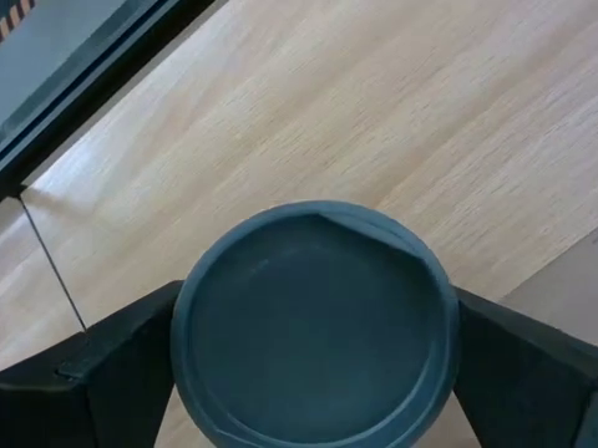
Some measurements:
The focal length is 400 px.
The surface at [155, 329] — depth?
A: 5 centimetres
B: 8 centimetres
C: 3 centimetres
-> B
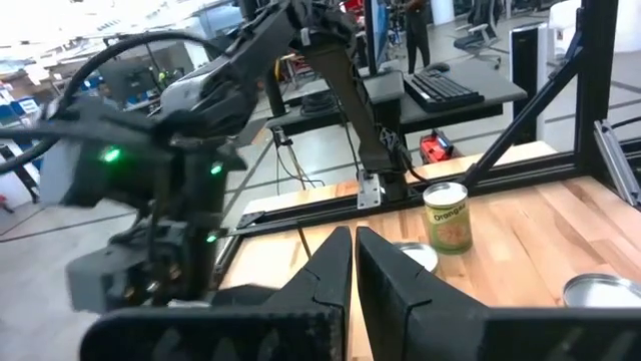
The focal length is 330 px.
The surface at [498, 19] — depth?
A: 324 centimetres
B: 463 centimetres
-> B
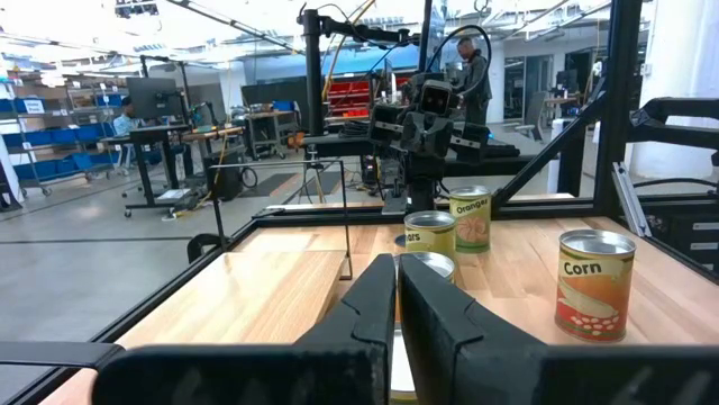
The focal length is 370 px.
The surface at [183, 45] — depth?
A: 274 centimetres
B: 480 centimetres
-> B
